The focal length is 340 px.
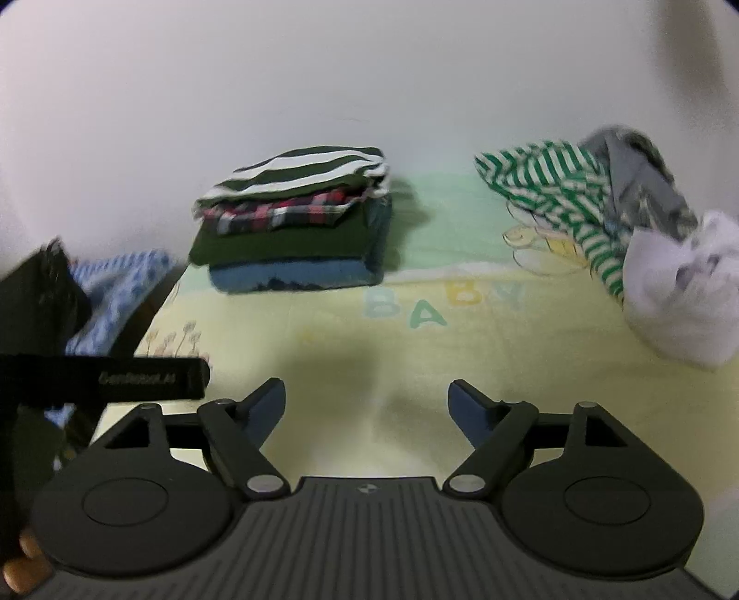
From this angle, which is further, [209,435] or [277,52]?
[277,52]

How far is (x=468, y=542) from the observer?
1.62 inches

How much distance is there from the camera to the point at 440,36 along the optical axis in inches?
13.33

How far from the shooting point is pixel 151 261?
20.11 inches

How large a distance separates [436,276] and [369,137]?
0.796 ft

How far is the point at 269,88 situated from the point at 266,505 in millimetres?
498

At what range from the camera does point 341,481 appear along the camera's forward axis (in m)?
0.058

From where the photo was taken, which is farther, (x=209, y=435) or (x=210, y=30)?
(x=210, y=30)

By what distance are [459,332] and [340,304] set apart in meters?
0.120

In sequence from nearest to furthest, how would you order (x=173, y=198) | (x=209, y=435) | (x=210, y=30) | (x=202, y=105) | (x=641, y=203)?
(x=209, y=435), (x=641, y=203), (x=210, y=30), (x=202, y=105), (x=173, y=198)

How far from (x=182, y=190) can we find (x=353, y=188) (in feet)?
1.243

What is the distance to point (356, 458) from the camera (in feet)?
0.724

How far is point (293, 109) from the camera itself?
420 mm

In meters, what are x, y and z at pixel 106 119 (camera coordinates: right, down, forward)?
(-0.441, -0.306, 0.383)

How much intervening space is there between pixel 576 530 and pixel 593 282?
13.02 inches

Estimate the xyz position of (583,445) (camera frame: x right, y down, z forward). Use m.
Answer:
(0.049, 0.033, 0.061)

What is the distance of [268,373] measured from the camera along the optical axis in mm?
289

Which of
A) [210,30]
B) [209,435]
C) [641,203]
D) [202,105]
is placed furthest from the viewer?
[202,105]

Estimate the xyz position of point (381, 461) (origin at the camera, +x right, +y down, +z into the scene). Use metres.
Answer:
(0.009, 0.110, 0.216)

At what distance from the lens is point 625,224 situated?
297mm

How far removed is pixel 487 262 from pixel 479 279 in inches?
1.14

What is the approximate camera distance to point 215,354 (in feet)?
1.035

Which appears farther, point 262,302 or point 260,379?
point 262,302
